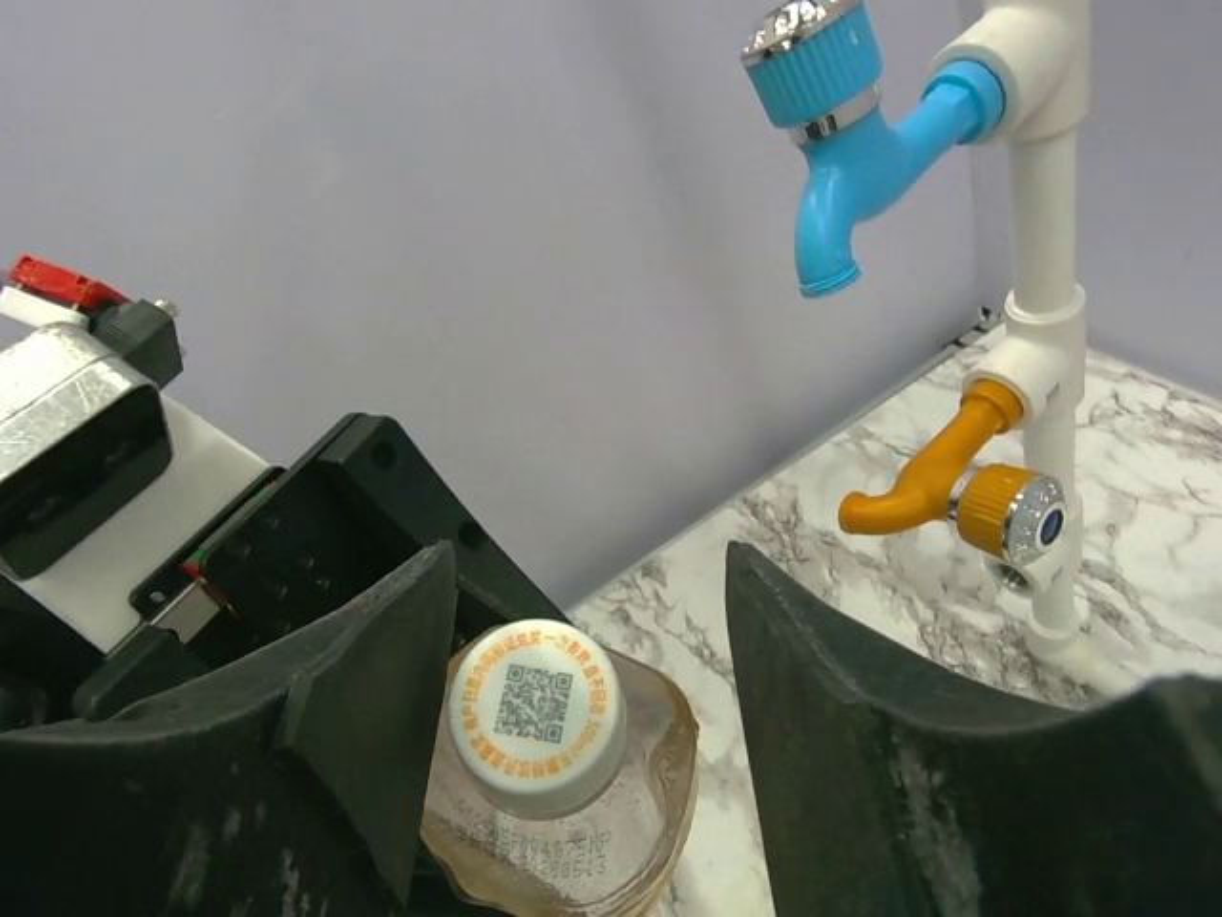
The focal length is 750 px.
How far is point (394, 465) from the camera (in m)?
0.201
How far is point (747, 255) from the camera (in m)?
0.670
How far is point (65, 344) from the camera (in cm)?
15.1
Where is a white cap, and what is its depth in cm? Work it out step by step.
Position in the image: (537, 715)
Edge pixels: (511, 626), (565, 813)
Size in the image = √((565 − 511)² + (813 − 626)²) = 195 px
True size ≈ 3.1 cm
Distance = focal length × true size / size in the image = 750 × 3.1 / 195 = 11.9 cm
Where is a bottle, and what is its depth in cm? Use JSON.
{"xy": [562, 778], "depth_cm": 11.7}
